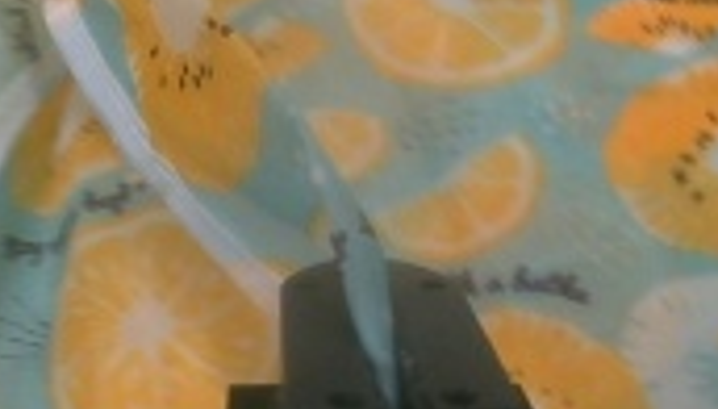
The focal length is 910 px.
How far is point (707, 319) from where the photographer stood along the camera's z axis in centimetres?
15.2

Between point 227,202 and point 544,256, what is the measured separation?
5.7 cm

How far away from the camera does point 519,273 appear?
0.534 ft

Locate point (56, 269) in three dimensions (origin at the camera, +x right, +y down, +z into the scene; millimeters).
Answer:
(-61, 13, 178)

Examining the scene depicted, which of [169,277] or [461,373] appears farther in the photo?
[169,277]

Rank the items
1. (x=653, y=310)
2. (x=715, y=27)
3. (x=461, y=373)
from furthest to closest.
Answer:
(x=715, y=27), (x=653, y=310), (x=461, y=373)

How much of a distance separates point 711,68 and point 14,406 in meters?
0.149

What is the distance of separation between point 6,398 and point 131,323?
2.8 centimetres

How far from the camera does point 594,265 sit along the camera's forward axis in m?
0.162

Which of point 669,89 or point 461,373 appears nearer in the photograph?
point 461,373

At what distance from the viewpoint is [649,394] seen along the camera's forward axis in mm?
145

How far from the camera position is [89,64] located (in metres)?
0.167

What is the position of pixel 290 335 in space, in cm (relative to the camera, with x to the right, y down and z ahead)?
(-0.7, 1.3, 9.1)

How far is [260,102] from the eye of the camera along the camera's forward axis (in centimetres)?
16.7

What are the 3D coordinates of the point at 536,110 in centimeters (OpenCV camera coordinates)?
(3.5, -1.8, 18.6)

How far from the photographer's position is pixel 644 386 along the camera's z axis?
0.147m

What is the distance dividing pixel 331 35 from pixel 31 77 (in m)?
0.067

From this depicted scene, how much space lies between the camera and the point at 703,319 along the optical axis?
152 millimetres

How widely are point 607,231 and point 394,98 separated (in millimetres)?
52

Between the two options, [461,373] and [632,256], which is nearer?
[461,373]

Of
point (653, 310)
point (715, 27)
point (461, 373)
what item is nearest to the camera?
point (461, 373)

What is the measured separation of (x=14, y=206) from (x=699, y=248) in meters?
0.134

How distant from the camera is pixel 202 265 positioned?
17.0cm
